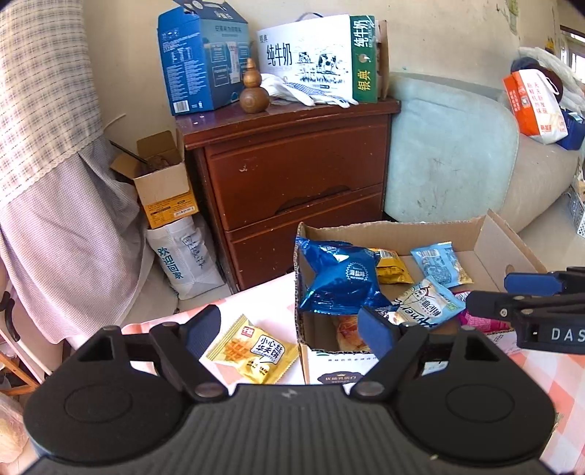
the yellow waffle pack at pixel x=252, y=352 range from camera: 0.264 metres.
larger camera distance the spot at pixel x=260, y=139 or the box at pixel x=490, y=238: The spot at pixel x=260, y=139.
the spot at pixel x=309, y=190 observed depth: 0.585 metres.
viewer distance to the spot at pixel x=122, y=60: 0.539 metres.
camera-to-spot at pixel x=230, y=130 distance: 0.423 metres.
farthest of the spot at pixel x=389, y=353 and the spot at pixel x=400, y=449: The spot at pixel x=389, y=353.
the spot at pixel x=365, y=44 camera distance: 0.408 metres.
